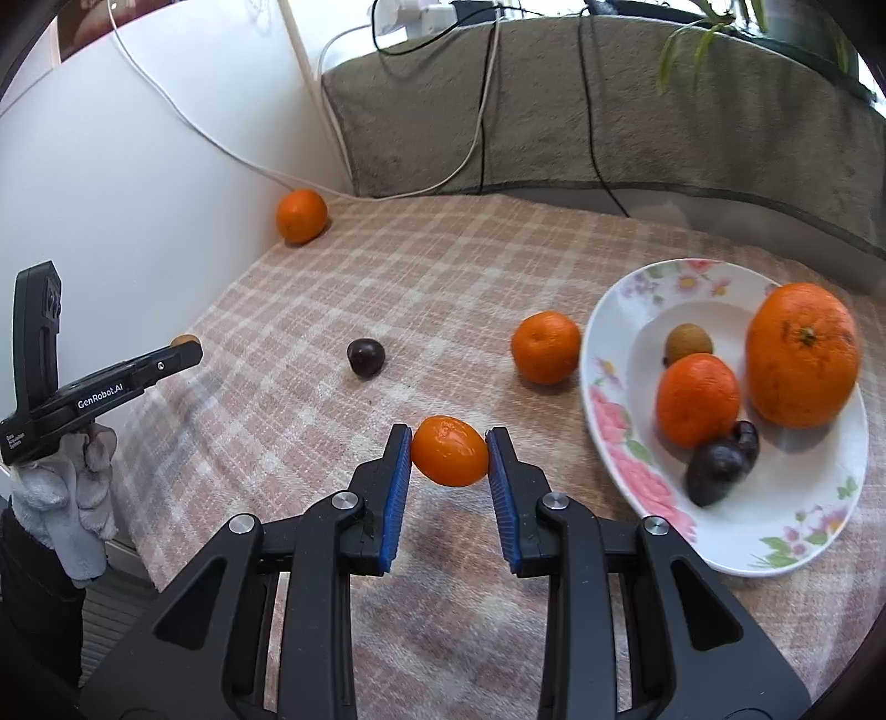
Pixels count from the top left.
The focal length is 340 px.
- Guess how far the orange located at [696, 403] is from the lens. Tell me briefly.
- I'd estimate 10.4 centimeters.
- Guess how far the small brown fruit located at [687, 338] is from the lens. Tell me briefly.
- I'd estimate 13.7 centimeters.
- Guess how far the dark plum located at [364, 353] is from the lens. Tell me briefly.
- I'd estimate 20.0 centimeters.
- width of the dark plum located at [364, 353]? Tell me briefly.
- The dark plum located at [364, 353]: about 2.2 centimeters.
